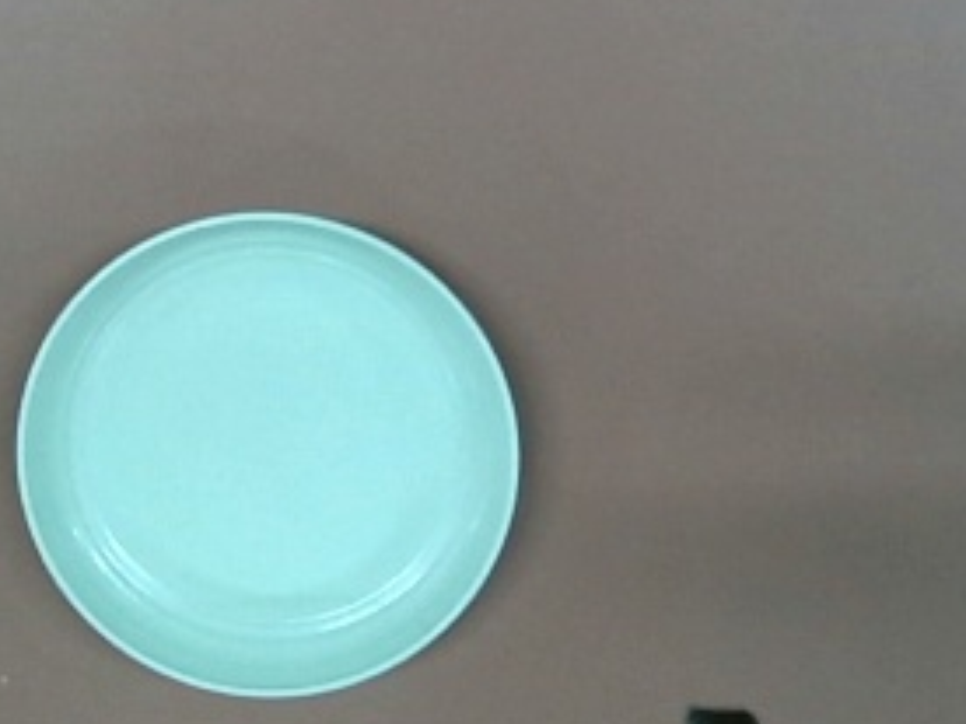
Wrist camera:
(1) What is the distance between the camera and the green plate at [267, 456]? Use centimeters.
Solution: roughly 55.5 cm
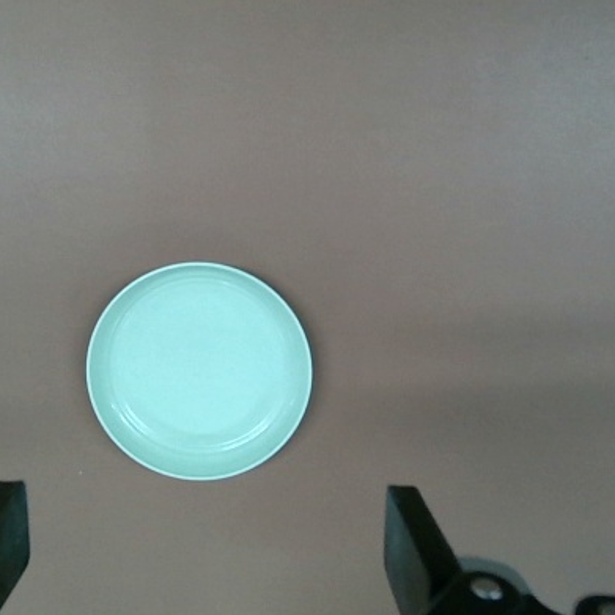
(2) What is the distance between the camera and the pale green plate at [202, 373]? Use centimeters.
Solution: roughly 55.5 cm
